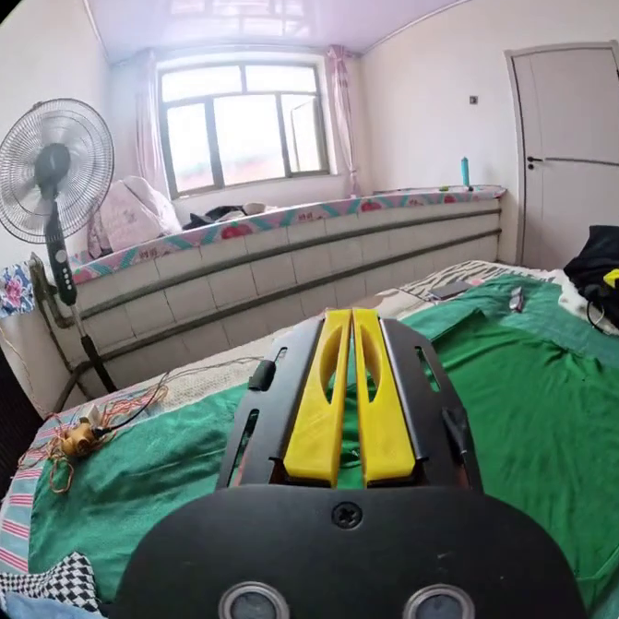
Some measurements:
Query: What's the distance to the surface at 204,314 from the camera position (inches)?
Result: 55.3 in
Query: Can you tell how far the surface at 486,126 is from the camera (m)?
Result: 1.937 m
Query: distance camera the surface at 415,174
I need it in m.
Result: 3.045 m
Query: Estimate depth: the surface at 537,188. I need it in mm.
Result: 1731 mm
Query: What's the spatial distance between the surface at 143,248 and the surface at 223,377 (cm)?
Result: 90.1 cm
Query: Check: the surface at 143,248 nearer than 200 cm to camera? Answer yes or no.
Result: yes
